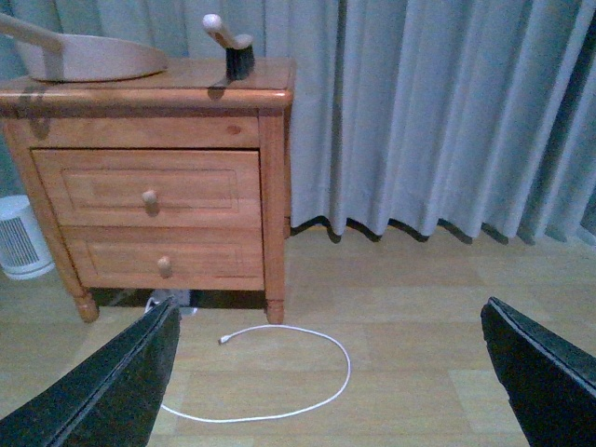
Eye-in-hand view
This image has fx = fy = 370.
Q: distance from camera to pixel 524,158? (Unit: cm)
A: Roughly 98.7cm.
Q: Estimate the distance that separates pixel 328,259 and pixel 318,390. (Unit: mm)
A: I'd say 430mm.
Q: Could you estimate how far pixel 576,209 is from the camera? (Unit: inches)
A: The depth is 41.5in.
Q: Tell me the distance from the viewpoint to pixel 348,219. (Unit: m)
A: It's roughly 1.181m from the lens.
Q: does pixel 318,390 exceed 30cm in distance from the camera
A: Yes.
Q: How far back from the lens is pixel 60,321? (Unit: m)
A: I'd say 0.847m.
